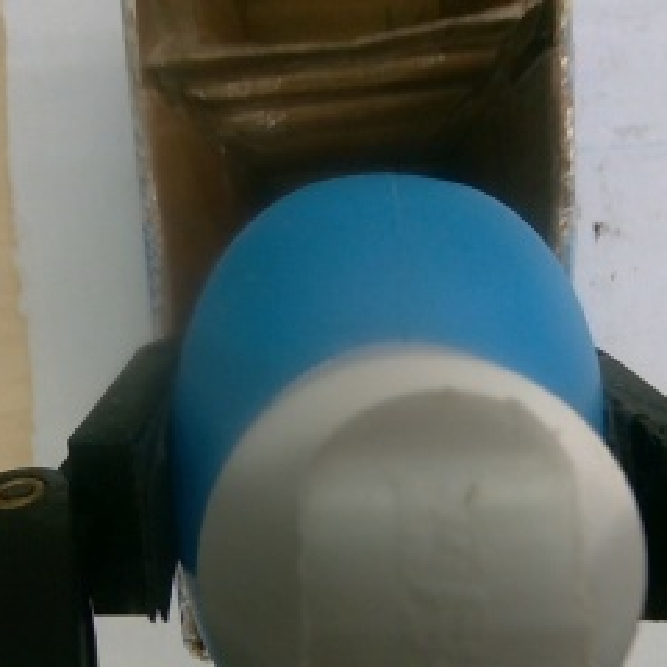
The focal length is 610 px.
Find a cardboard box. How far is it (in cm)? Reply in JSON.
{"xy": [298, 90], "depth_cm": 18.6}
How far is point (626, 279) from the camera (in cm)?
30.4
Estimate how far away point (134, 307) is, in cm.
32.7
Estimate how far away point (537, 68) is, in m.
0.149
